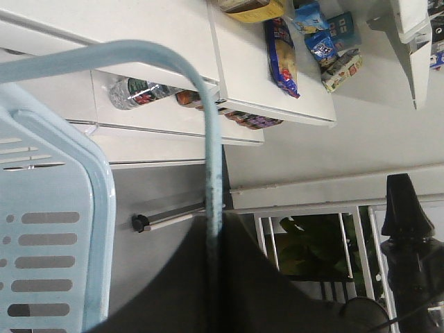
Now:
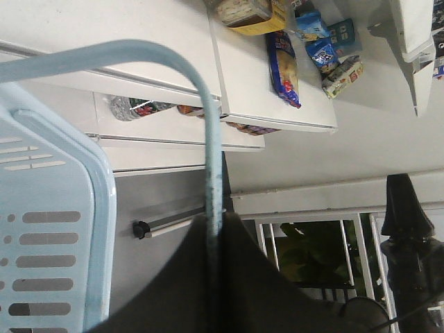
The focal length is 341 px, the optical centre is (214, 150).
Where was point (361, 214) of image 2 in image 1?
[360, 207]
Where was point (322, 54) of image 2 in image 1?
[321, 47]
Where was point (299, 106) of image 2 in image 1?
[298, 96]
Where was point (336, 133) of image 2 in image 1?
[335, 127]
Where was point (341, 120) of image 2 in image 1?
[340, 114]
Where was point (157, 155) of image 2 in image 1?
[156, 148]
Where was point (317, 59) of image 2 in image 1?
[316, 52]
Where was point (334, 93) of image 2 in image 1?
[333, 86]
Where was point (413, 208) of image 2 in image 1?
moved
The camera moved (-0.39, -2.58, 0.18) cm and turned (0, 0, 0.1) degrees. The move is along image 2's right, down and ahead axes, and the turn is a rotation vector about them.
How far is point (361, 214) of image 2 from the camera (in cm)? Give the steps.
Same point in image 1: (360, 207)
Lens distortion: small
Corrected for the turn = (360, 207) rotated by (0, 0, -0.1) degrees = (360, 207)
Shift in y = 207 - 214 = -7 px, too small to triangulate
Depth ≈ 116.0 cm
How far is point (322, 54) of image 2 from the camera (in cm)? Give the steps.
Same point in image 1: (321, 47)
Lens distortion: small
Corrected for the turn = (321, 47) rotated by (0, 0, -0.1) degrees = (321, 47)
Shift in y = 47 - 54 = -7 px, too small to triangulate
Depth ≈ 112.2 cm
